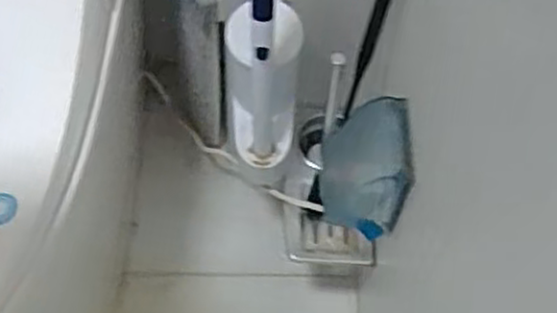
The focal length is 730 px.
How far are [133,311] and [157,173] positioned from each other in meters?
0.252

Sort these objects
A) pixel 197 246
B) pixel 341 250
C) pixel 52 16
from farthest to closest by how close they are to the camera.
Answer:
1. pixel 197 246
2. pixel 341 250
3. pixel 52 16

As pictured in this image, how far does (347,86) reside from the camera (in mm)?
852

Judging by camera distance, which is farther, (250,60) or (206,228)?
(206,228)

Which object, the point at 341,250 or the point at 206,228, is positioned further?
the point at 206,228

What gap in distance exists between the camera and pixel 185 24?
0.951m

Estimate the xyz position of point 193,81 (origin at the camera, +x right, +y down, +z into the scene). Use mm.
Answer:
(-119, -106, 1031)

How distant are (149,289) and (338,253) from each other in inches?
11.47

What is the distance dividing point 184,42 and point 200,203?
0.860 feet

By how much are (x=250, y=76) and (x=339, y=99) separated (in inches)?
4.24

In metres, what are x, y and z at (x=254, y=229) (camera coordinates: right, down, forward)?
(-0.036, 0.108, 1.080)

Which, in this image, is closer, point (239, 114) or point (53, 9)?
point (53, 9)

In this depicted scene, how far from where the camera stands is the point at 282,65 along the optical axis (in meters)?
0.830

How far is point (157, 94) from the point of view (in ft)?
3.895

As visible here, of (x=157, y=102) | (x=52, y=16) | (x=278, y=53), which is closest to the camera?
(x=52, y=16)

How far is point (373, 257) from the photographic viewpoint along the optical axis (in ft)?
2.941

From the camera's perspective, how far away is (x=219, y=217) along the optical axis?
1093 mm

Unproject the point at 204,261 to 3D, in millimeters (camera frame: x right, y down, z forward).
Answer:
(-107, 151, 1053)

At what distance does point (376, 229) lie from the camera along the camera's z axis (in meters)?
0.866

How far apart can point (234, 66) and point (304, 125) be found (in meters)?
0.201

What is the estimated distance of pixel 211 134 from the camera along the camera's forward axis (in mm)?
1095

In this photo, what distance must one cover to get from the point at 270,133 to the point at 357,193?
0.190 m

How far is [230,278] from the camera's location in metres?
1.042
